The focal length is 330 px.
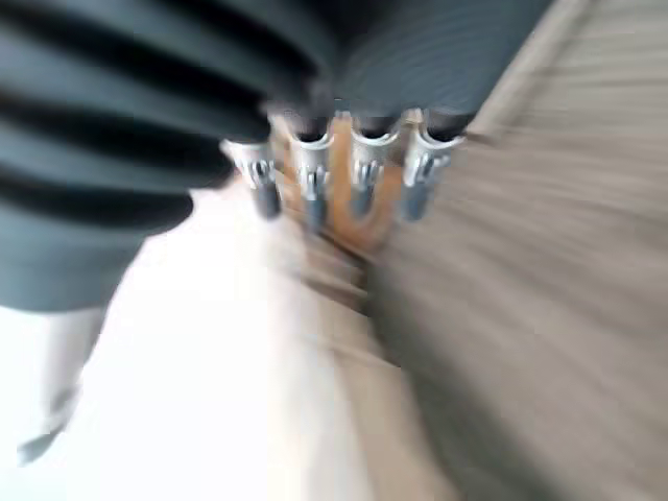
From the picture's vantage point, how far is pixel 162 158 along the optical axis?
0.078 m

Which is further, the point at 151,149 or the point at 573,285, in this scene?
the point at 573,285

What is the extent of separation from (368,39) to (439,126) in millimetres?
57

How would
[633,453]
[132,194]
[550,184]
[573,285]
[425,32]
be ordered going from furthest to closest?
[550,184]
[573,285]
[633,453]
[132,194]
[425,32]

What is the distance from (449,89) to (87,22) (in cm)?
7.1

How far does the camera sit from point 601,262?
55.9cm

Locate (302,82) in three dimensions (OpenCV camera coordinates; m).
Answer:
(-0.003, -0.036, 0.064)

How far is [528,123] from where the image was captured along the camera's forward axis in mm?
802

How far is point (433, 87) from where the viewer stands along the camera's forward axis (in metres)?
0.078

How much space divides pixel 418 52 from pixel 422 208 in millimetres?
96

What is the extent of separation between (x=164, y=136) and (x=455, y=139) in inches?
3.91

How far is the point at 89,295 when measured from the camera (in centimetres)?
16.7

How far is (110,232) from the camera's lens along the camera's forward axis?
0.092m

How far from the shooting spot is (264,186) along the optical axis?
0.137m

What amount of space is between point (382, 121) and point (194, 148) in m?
0.069

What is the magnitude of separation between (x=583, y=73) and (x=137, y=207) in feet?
3.317

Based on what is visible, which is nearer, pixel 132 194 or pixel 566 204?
pixel 132 194

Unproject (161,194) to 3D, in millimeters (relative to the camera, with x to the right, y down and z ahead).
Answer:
(-45, -21, 96)

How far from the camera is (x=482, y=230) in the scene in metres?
0.770

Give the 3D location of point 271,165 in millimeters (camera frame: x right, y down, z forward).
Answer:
(-18, -39, 128)

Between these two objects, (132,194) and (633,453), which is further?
(633,453)

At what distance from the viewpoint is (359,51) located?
6.6 cm

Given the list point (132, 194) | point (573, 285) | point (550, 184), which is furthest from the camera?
point (550, 184)
